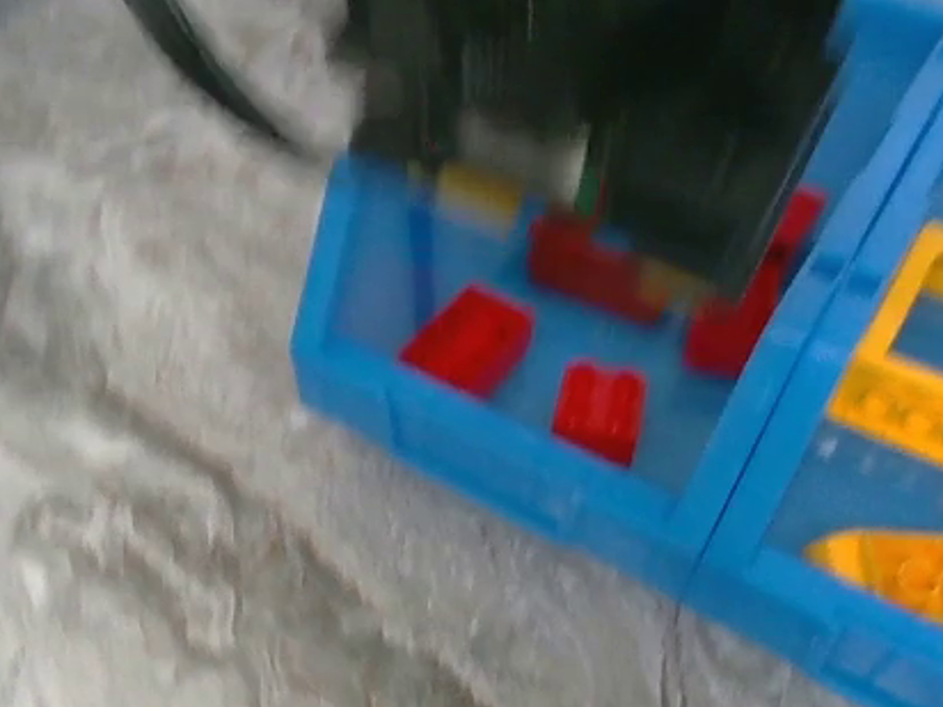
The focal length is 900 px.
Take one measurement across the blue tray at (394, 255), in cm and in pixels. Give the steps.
Real span ≈ 15.1 cm
Edges: (298, 316), (752, 444)
Span in the image = √((752 − 298)² + (444 − 316)²) = 472 px
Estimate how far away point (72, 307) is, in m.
0.402
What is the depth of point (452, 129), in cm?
18.5
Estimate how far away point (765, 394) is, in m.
0.236
